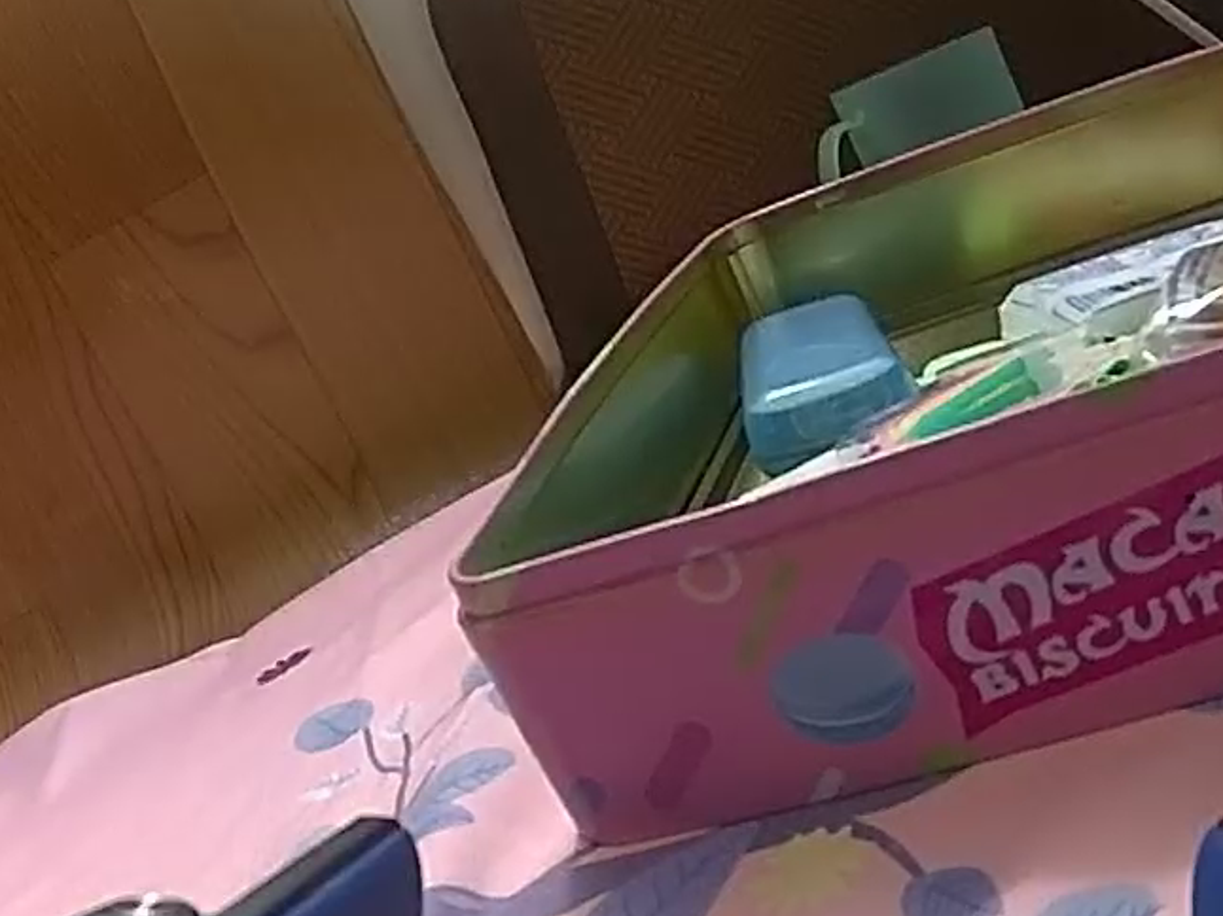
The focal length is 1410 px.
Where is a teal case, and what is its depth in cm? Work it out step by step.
Position in the image: (822, 381)
Endpoints: (740, 409), (891, 343)
Apparent span = √((891 - 740)² + (409 - 343)²) = 165 px
True span ≈ 5.0 cm
Distance from the camera = focal length × true span / apparent span = 1410 × 5.0 / 165 = 42.7 cm
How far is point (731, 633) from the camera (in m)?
0.282
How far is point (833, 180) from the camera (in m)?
0.603
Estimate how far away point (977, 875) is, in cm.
25.5
